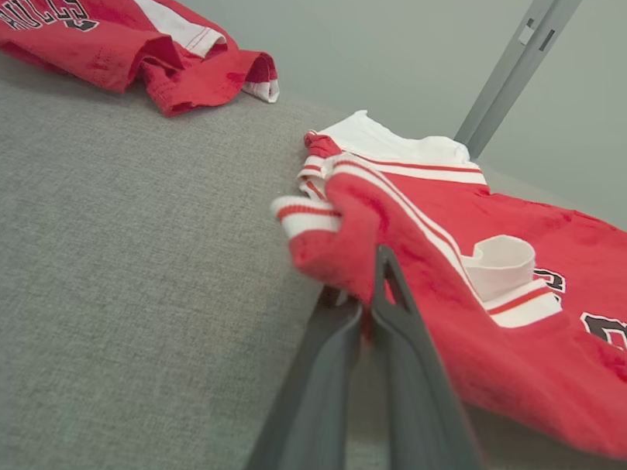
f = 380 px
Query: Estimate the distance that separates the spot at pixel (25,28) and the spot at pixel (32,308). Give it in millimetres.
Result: 192 millimetres
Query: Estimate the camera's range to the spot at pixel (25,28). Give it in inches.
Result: 9.5 inches
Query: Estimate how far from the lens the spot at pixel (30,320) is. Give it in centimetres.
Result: 14.8 centimetres
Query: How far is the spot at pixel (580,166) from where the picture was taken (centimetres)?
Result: 64.7 centimetres
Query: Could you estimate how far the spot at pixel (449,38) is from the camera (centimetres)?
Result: 55.0 centimetres
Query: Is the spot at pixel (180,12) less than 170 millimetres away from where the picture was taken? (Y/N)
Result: N
